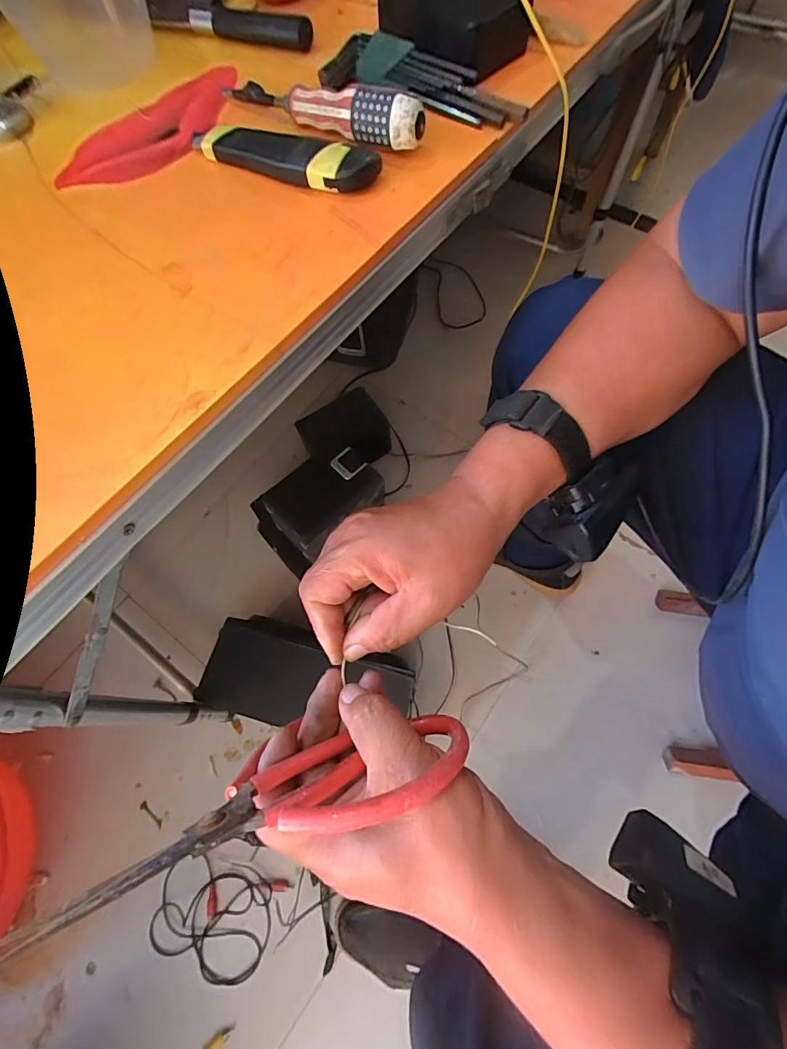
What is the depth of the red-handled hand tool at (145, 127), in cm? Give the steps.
Opposite edges: (55, 182), (235, 82)
True size across the line of sight ≈ 17.2 cm
Size in pixels = √((235 - 55)² + (182 - 82)²) = 206 px
Focal length ≈ 440 px
Distance = focal length · true size / size in pixels = 440 · 17.2 / 206 = 36.7 cm
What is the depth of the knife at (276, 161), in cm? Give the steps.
Opposite edges: (193, 139), (377, 177)
True size across the line of sight ≈ 14.2 cm
Size in pixels = √((377 - 193)² + (177 - 139)²) = 188 px
Distance = focal length · true size / size in pixels = 440 · 14.2 / 188 = 33.2 cm
